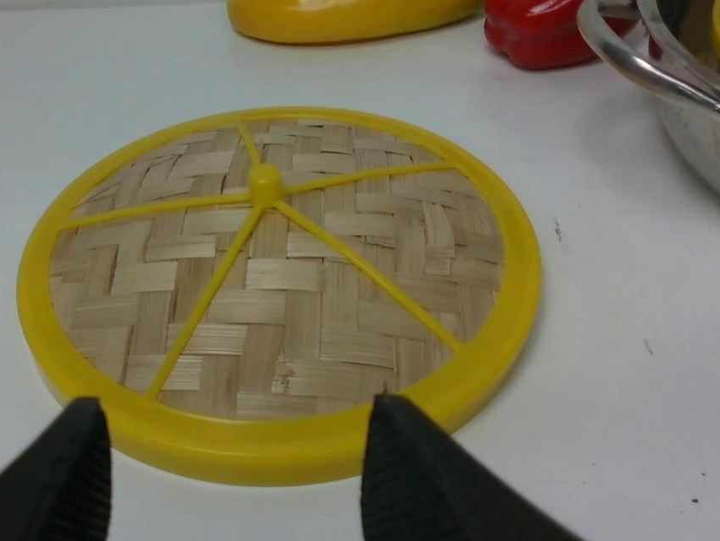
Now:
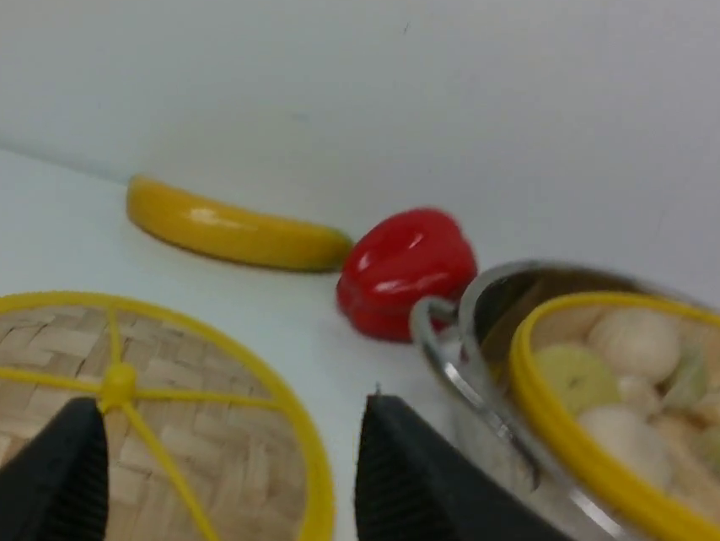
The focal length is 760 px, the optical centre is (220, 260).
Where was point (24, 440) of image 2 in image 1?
[188, 260]
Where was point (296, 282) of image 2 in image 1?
[435, 40]
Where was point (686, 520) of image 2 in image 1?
out of view
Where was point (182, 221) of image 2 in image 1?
[292, 16]
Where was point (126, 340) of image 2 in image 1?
[264, 146]
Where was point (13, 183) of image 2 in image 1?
[113, 37]
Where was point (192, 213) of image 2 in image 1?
[301, 4]
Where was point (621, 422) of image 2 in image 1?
out of view
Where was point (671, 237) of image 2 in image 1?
out of view
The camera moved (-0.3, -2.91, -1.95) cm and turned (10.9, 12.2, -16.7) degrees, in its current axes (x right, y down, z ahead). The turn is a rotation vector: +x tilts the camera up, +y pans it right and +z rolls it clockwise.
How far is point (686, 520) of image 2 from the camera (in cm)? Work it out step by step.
Match in image 1: out of view, so can't triangulate
Estimated depth ≈ 25.3 cm
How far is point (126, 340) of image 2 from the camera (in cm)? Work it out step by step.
Match in image 1: (264, 146)
Lens distortion: small
With the camera's turn undone = (264, 146) rotated by (-10.9, -12.2, 16.7) degrees = (113, 283)
Parallax in y = 283 − 340 = -57 px
Pixels from centre = 283 − 260 = 23 px
Depth = (focal length × move down − pixels from centre × move ahead) ÷ parallax = (760 × (-2.91) − 23 × (-1.95)) ÷ (-57) = (-2211.6 − (-44.85)) ÷ (-57) = -2166.75 ÷ (-57) = 38.0 cm
